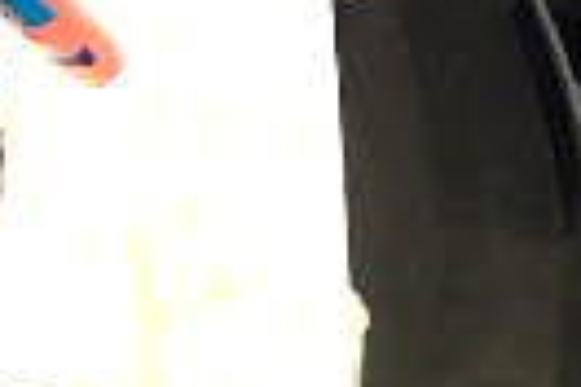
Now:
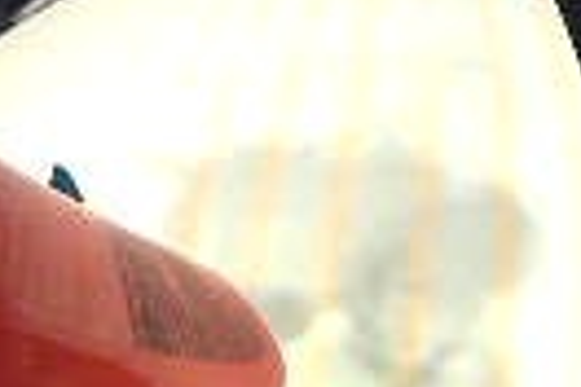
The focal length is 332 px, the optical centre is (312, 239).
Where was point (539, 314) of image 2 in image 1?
[258, 14]
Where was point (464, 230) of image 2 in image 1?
out of view
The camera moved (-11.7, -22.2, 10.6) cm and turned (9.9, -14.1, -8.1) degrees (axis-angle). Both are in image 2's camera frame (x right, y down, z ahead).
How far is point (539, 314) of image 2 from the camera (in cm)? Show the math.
Match in image 1: (258, 14)
Lens distortion: too large to triangulate
Estimated depth ≈ 21.3 cm
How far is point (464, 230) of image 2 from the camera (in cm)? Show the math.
Match in image 1: out of view, so can't triangulate
Estimated depth ≈ 24.3 cm
